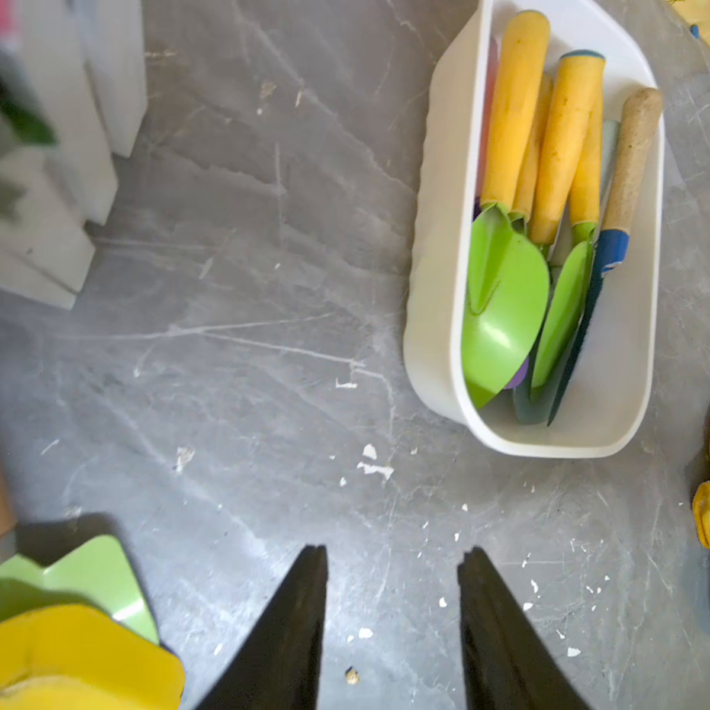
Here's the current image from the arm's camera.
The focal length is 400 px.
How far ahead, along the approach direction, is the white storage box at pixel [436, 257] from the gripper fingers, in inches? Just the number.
5.3
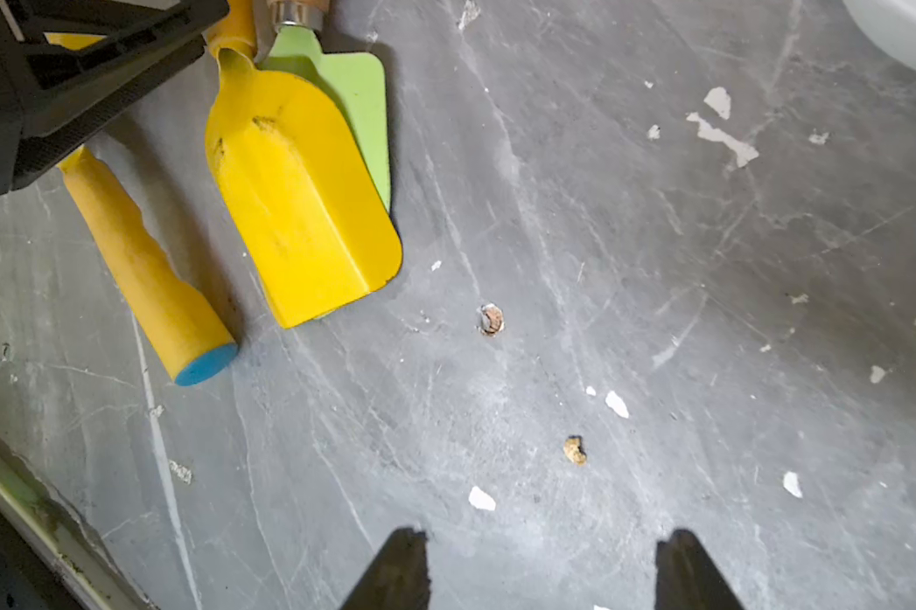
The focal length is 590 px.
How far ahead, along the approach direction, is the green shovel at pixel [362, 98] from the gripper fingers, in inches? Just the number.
6.1
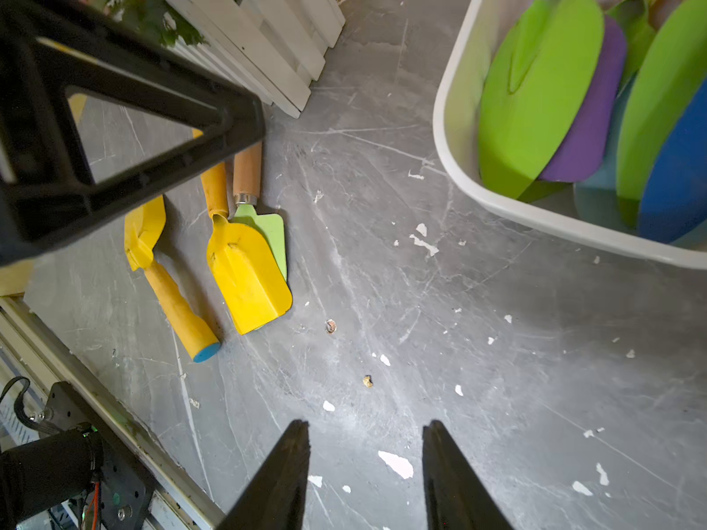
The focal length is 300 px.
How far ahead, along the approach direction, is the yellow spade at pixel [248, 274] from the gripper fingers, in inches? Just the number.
6.3
